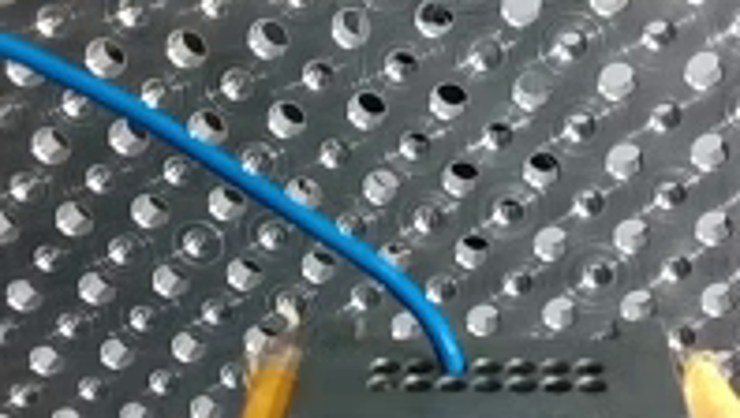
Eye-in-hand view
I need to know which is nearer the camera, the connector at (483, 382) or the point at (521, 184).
the connector at (483, 382)
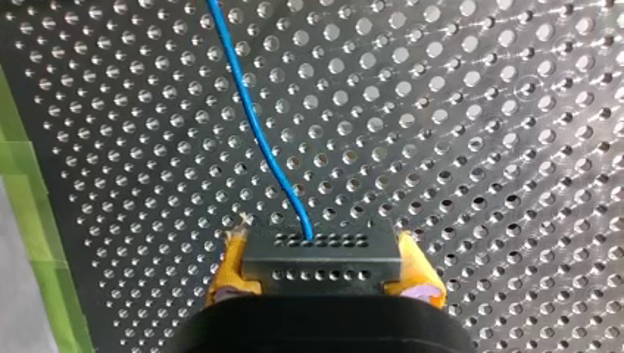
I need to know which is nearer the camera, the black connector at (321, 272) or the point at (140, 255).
the black connector at (321, 272)
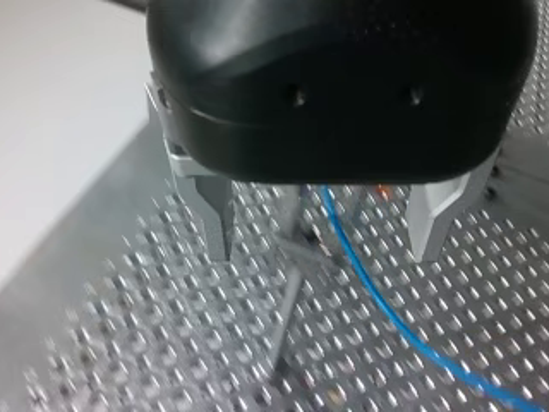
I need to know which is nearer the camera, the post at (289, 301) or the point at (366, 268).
the post at (289, 301)
